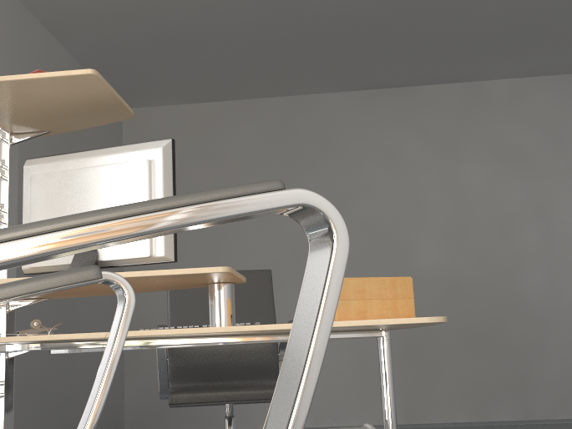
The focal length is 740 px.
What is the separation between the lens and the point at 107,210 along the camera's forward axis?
1.63ft

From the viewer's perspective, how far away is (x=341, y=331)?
2.22 m

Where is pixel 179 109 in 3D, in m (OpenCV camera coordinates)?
(-1.00, -0.98, 6.91)

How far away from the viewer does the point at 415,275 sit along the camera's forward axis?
21.1 ft

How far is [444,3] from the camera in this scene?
516 cm

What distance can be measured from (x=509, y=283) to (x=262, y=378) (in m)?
3.70

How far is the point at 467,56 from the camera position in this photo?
6121 millimetres

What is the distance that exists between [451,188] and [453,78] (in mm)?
974

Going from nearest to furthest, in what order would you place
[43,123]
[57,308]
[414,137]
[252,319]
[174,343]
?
[174,343] → [43,123] → [252,319] → [57,308] → [414,137]

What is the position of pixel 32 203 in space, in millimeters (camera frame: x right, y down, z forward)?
(-785, -35, 2278)

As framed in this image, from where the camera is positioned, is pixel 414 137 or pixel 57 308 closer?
pixel 57 308

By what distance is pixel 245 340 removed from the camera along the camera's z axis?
2150mm

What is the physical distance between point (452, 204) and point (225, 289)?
462 centimetres

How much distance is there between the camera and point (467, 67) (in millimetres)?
6357

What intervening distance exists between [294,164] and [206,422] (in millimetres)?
2400

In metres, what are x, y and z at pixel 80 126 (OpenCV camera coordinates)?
(-0.71, -0.30, 2.55)

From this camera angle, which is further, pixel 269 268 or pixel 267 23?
pixel 269 268

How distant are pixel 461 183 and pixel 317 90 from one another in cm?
152

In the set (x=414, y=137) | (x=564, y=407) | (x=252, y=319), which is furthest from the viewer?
(x=414, y=137)

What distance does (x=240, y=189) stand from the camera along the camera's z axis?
549 mm

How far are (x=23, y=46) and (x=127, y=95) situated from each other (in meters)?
1.82

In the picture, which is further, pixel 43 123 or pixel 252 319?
pixel 252 319

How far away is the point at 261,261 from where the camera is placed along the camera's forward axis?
6.58 m
